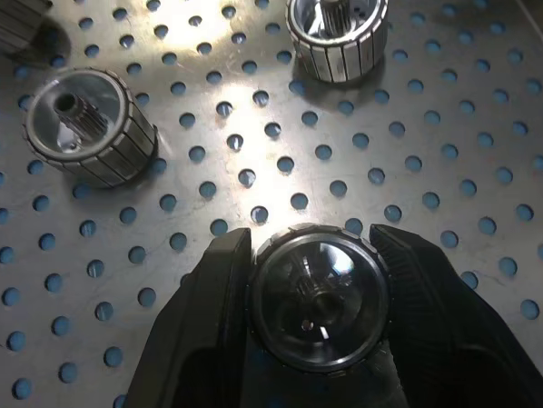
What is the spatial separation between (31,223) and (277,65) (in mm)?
113

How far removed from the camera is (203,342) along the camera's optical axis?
62 mm

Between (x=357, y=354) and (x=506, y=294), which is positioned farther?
(x=506, y=294)

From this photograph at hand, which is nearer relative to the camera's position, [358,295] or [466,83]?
[358,295]

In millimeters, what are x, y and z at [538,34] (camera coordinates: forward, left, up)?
(145, -111, 71)

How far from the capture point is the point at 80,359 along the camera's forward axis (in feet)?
0.38

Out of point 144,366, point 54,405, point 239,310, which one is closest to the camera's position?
point 144,366

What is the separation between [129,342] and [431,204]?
0.376ft

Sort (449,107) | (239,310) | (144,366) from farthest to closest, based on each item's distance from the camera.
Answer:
(449,107) → (239,310) → (144,366)

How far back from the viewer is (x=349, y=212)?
4.96 inches

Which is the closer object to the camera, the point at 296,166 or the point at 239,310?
the point at 239,310

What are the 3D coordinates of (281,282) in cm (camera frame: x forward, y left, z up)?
(9.3, -0.2, -2.1)

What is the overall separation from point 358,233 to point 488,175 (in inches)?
2.11

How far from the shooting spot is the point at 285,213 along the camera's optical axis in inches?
5.00

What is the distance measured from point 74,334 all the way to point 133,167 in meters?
0.06

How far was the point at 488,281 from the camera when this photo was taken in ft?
0.39

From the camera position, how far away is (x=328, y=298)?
3.51 inches

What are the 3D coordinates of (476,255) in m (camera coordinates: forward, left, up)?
(0.120, -0.070, -0.018)

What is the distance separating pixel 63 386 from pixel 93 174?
0.231ft

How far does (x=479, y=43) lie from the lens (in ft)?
0.48

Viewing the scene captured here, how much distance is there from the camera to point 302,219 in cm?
12.6

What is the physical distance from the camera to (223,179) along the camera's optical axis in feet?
0.43

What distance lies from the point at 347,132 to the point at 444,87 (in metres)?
0.04
